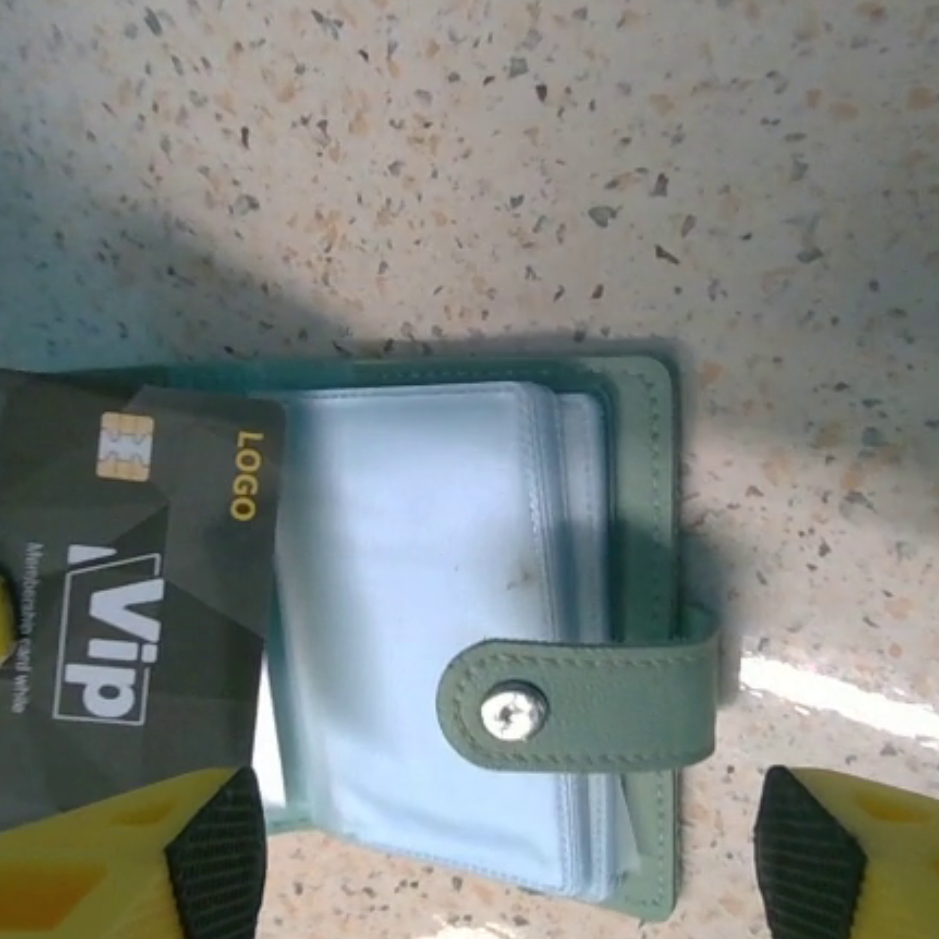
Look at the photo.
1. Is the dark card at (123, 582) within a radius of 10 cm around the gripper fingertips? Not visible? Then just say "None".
yes
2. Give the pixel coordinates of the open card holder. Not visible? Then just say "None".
(637, 508)
